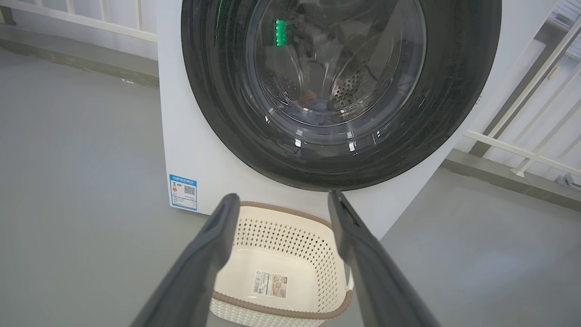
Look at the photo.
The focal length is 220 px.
From where the camera stands, is pixel (507,125) or pixel (185,84) closer?
Pixel (185,84)
From where the camera stands, is pixel (72,170) or pixel (305,221) closer?
Pixel (305,221)
From where the camera stands, is pixel (76,241) or pixel (286,314) closer?
Pixel (286,314)
How far is pixel (500,140) from where the picture was taken (cm)?
~128.7 centimetres
